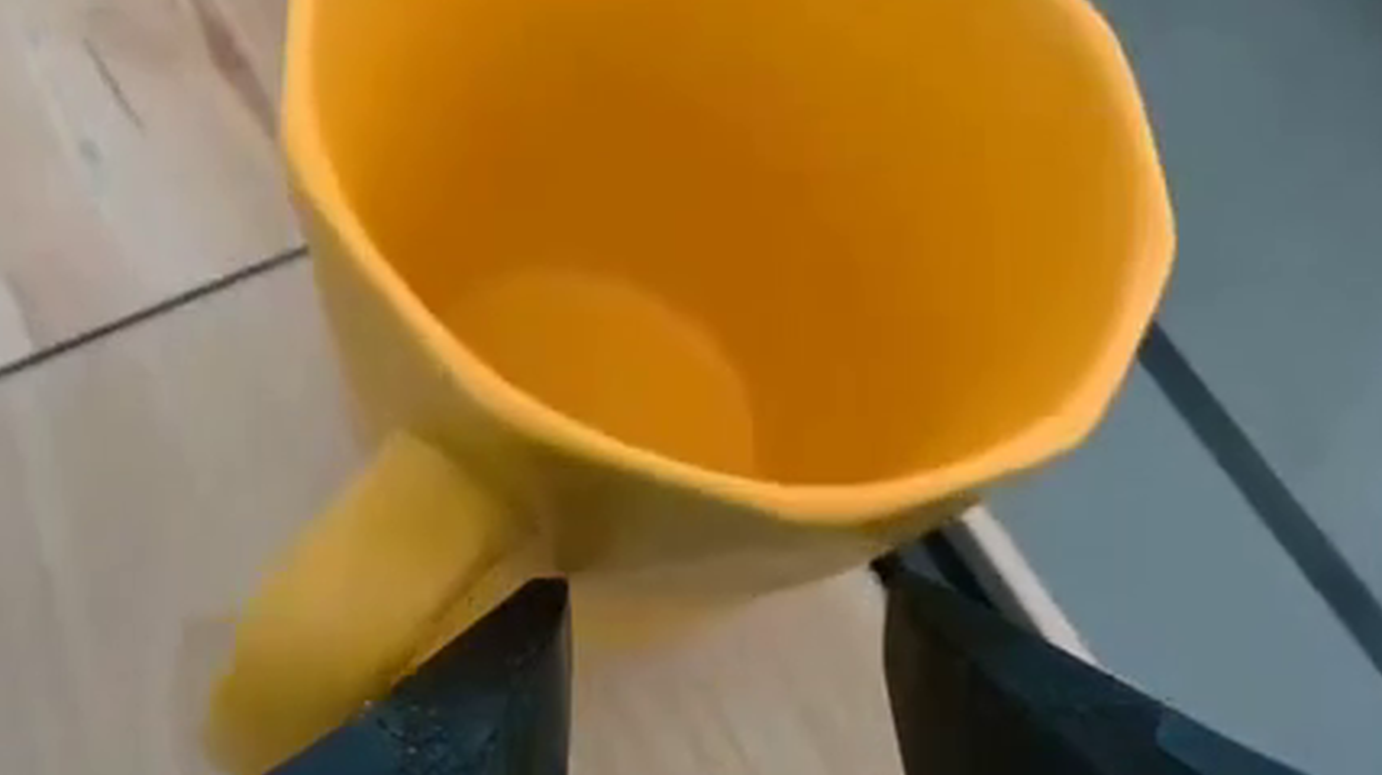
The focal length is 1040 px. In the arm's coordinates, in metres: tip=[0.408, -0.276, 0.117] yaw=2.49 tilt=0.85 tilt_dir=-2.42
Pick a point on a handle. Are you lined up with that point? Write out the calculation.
Handle: pixel (395, 573)
Spot straight below the gripper: (745, 609)
Offset right in the picture ≈ -0.036 m
Offset up in the picture ≈ -0.002 m
Picture right, in the arm's axes = (cos(yaw), sin(yaw)) = (cos(2.49), sin(2.49)) = (-0.795, 0.606)
Picture up, in the arm's axes = (-sin(yaw), cos(yaw)) = (-0.606, -0.795)
Move = offset right × picture right + offset up × picture up = -0.036 × (-0.795, 0.606) + (-0.002) × (-0.606, -0.795) = (0.030, -0.020) m
New position = tip + move = (0.408, -0.276) + (0.030, -0.020) = (0.438, -0.296) m
Length of the move = √(0.030² + (-0.020)²) = 0.036 m
Lined up (within 0.02 m)? 0.036 ≥ 0.02, so no
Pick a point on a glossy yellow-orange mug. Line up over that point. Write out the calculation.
Glossy yellow-orange mug: pixel (718, 140)
Spot straight below the gripper: (745, 609)
Offset right in the picture ≈ 0.001 m
Offset up in the picture ≈ 0.071 m
Picture right, in the arm's axes = (cos(yaw), sin(yaw)) = (cos(2.49), sin(2.49)) = (-0.795, 0.606)
Picture up, in the arm's axes = (-sin(yaw), cos(yaw)) = (-0.606, -0.795)
Move = offset right × picture right + offset up × picture up = 0.001 × (-0.795, 0.606) + 0.071 × (-0.606, -0.795) = (-0.044, -0.056) m
New position = tip + move = (0.408, -0.276) + (-0.044, -0.056) = (0.364, -0.332) m
Length of the move = √((-0.044)² + (-0.056)²) = 0.071 m
Lined up before moving (within 0.02 m)? 0.071 ≥ 0.02, so no
